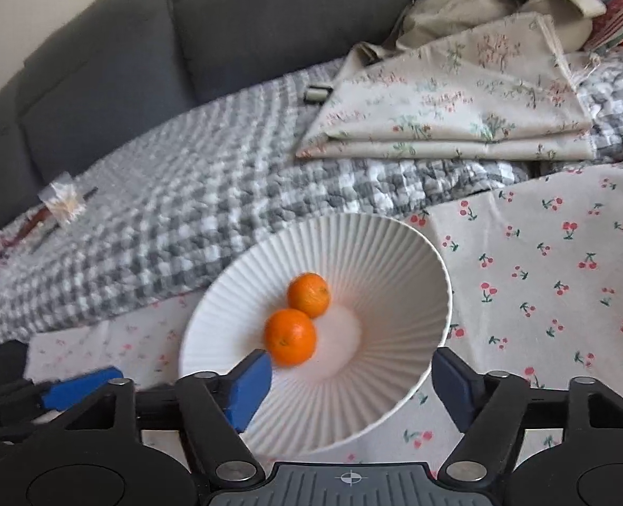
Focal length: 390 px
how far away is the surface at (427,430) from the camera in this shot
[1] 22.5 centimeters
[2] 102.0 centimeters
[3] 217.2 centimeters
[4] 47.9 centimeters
[1]
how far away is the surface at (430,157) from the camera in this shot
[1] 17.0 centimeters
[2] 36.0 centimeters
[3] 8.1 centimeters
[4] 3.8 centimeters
[2]
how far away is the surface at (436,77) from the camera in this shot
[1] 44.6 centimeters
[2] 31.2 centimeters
[1]
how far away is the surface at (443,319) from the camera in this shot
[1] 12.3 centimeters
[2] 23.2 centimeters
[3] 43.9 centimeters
[2]
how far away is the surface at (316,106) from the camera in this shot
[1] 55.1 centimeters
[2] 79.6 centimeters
[1]
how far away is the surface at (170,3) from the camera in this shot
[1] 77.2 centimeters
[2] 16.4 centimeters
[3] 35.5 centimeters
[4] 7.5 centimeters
[1]
